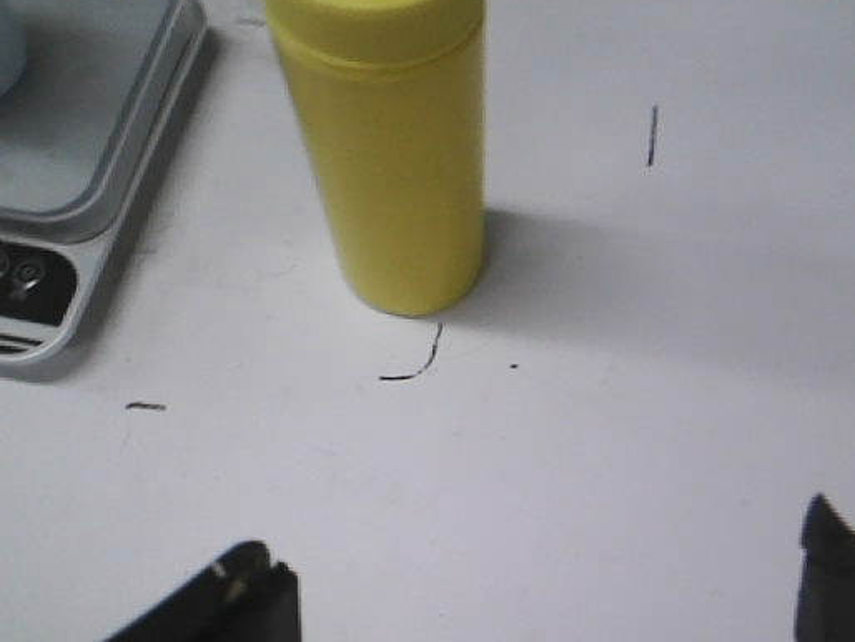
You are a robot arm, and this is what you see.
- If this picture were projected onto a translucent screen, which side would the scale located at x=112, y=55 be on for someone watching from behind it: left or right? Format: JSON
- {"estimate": "right"}
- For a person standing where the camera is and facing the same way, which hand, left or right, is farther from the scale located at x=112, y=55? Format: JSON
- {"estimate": "right"}
